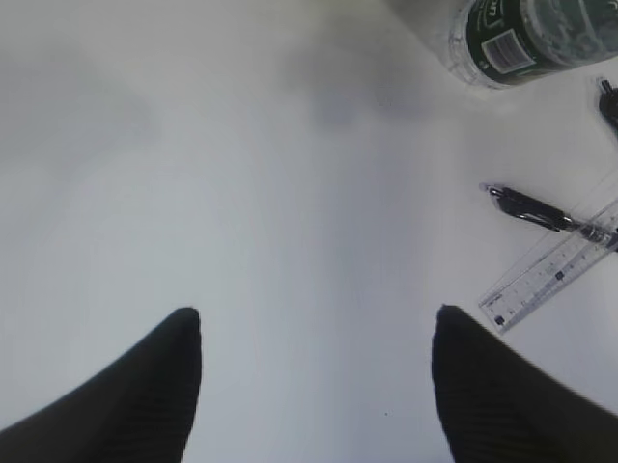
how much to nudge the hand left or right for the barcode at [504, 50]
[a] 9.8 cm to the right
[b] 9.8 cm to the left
[a] 9.8 cm to the right

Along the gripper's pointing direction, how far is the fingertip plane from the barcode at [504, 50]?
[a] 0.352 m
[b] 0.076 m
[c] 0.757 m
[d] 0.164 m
[d] 0.164 m

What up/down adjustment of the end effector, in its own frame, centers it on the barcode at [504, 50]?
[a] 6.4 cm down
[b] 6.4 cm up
[b] 6.4 cm up

